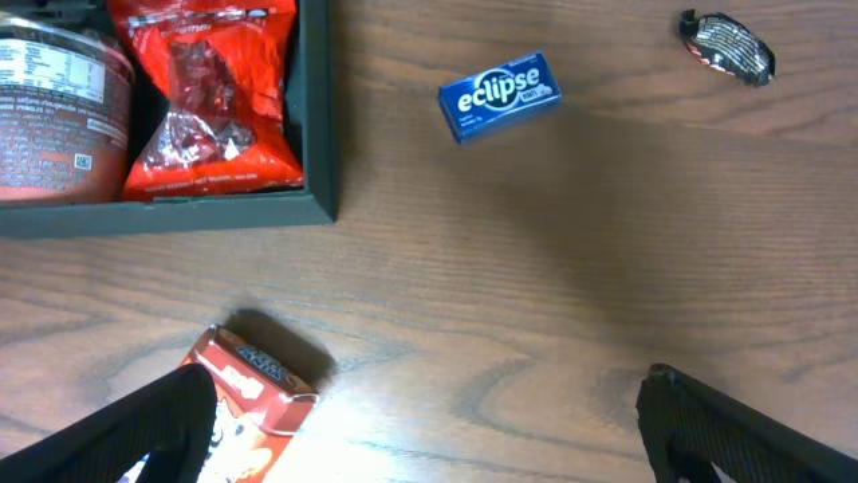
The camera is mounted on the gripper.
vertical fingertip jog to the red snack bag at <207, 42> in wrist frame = up 7 centimeters
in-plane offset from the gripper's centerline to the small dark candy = right 21 centimeters and up 7 centimeters
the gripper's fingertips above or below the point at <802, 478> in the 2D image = above
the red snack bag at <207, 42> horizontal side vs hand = left
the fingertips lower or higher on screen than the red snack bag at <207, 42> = lower
